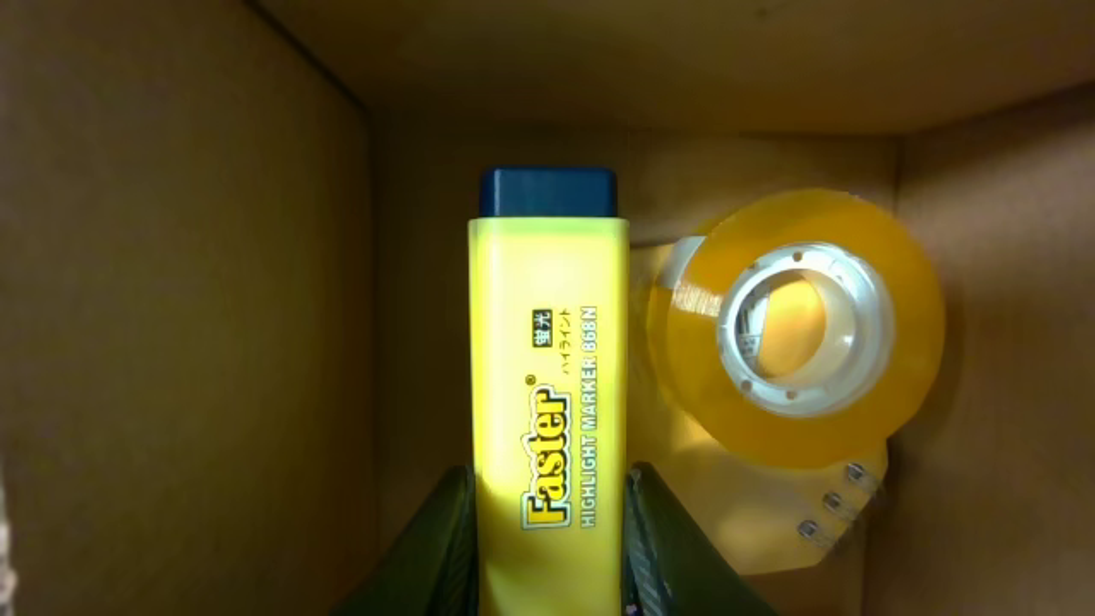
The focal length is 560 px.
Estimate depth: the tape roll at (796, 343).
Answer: Approximately 11.5 centimetres
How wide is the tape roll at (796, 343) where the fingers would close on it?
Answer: Approximately 5.3 centimetres
